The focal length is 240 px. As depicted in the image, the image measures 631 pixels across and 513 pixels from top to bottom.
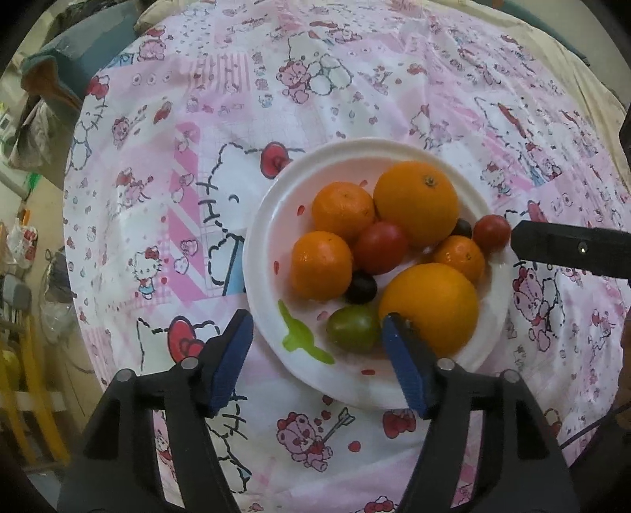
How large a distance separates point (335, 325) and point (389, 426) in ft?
0.281

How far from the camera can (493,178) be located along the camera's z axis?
18.9 cm

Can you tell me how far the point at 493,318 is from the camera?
139 mm

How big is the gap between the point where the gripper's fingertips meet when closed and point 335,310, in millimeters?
35

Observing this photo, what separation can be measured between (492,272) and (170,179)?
0.271m

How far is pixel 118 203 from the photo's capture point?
0.160 metres

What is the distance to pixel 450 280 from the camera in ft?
0.386

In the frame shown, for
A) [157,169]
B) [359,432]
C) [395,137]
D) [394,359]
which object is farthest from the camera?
[395,137]

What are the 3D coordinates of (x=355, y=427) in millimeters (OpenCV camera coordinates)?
(26, 116, 131)

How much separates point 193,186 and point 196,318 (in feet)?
0.332

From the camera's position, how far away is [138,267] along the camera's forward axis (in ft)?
0.461

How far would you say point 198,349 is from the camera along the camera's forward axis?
129 millimetres

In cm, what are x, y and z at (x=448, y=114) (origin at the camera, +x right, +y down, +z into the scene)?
(15.3, -16.1, 21.9)

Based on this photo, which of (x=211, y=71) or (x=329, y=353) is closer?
(x=329, y=353)

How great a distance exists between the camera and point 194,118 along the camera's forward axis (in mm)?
193

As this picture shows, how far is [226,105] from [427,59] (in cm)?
29.2

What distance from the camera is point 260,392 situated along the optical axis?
5.07 inches

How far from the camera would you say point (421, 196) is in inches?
5.40

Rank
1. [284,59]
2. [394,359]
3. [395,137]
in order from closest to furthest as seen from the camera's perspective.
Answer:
1. [394,359]
2. [395,137]
3. [284,59]

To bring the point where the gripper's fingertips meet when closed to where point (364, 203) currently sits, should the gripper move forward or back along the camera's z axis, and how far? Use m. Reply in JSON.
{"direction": "forward", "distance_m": 0.026}

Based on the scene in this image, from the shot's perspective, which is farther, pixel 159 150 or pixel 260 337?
pixel 159 150

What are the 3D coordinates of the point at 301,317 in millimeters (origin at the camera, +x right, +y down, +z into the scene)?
(-10, 42, 153)

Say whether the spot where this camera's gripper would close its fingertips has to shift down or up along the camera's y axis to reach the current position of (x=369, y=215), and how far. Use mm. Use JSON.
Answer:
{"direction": "up", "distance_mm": 60}

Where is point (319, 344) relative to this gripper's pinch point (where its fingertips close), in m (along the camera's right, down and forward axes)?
(0.002, 0.023, 0.016)

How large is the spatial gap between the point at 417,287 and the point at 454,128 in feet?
0.681

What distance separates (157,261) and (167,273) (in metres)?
0.013
